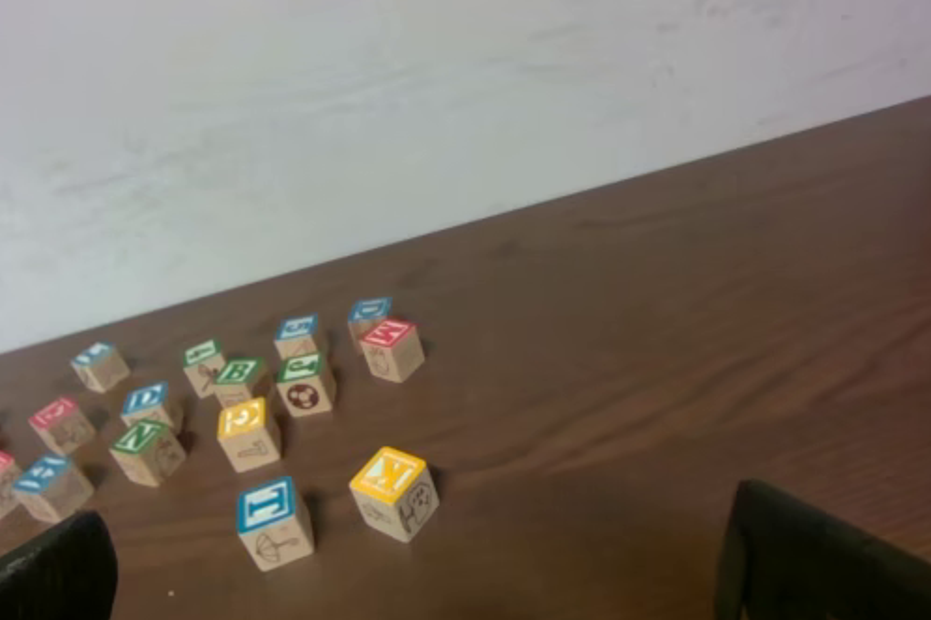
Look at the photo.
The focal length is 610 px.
Input: How far forward, along the gripper's axis, is the cube at (x=393, y=490) from the tips of the jaws, in mm? Number only.
Output: 162
Input: Is the cube at (x=393, y=490) left or right of the gripper, and by how much, in mm? Number only. Positive means right.
Output: -5
